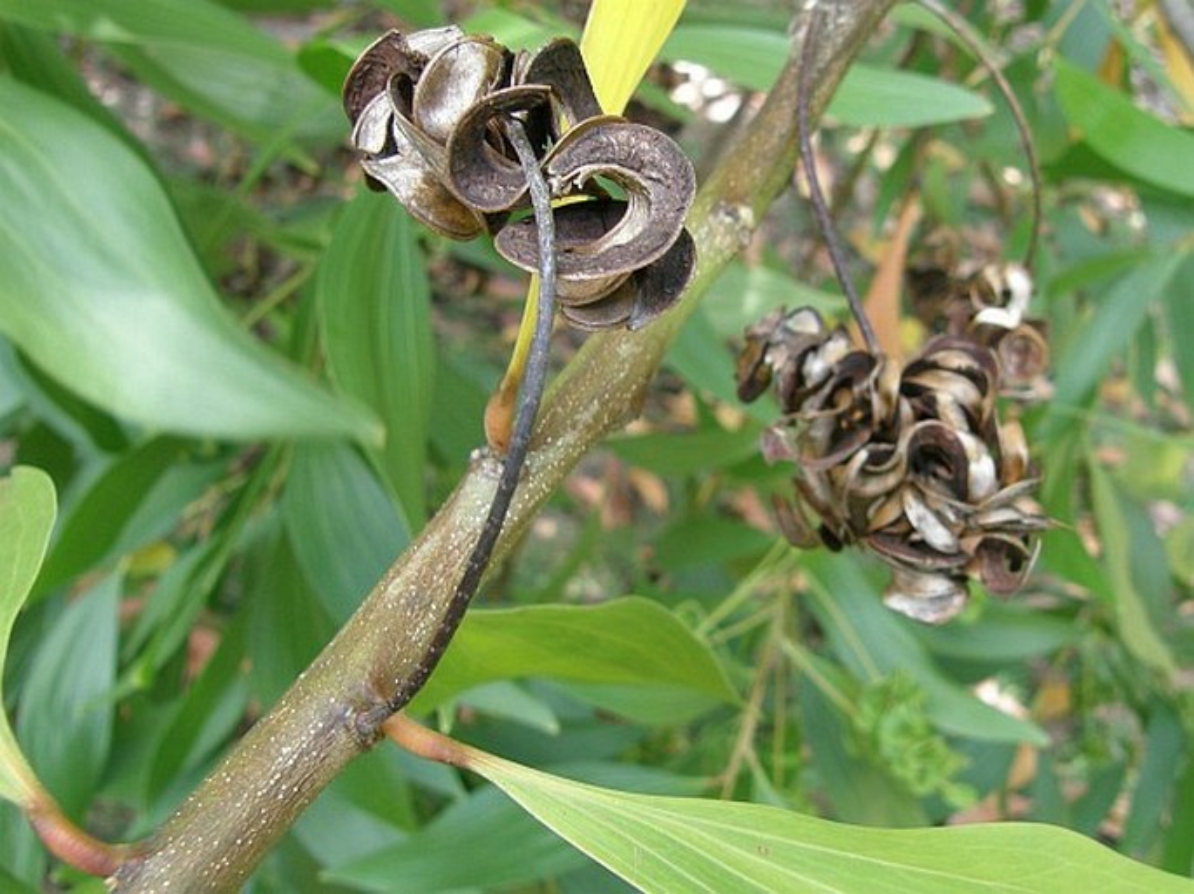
the dried seed pod at (483,175) vs the sunlit leaf at (577,649) farther = The sunlit leaf
the small twig at (523,412) distance from viewpoint = 26.9 centimetres
the spot at pixel (187,30) camera depth = 38.8 centimetres
